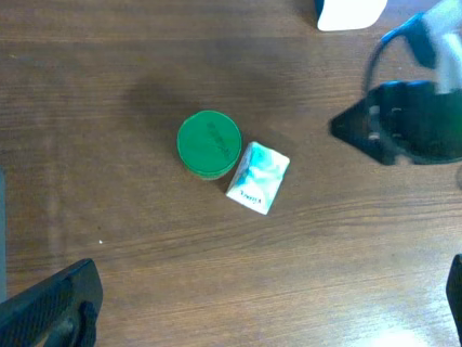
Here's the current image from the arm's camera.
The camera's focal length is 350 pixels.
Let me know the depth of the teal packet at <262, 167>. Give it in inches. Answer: 16.6
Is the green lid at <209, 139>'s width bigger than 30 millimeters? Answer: yes
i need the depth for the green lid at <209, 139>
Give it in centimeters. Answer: 36.3
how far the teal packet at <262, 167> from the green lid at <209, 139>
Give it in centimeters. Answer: 8.4
